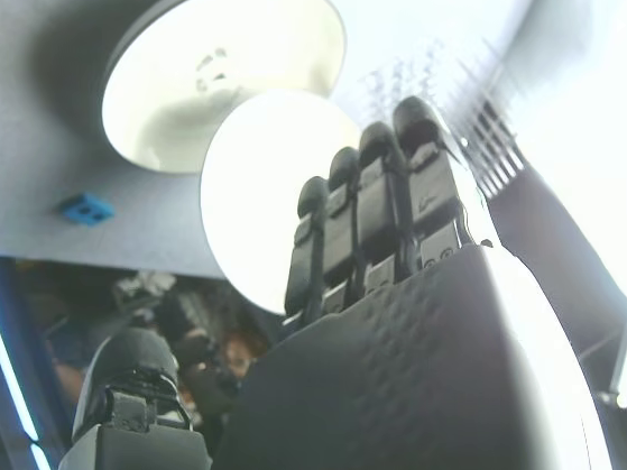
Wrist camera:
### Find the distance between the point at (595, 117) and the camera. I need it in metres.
It's about 0.45 metres away.

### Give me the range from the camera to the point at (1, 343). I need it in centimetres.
About 50 centimetres.

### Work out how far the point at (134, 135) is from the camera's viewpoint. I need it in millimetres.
It's roughly 261 millimetres from the lens.

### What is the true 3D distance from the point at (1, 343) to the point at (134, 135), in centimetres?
About 43 centimetres apart.

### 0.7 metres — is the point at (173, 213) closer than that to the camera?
Yes.

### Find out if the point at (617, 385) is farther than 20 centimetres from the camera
Yes.

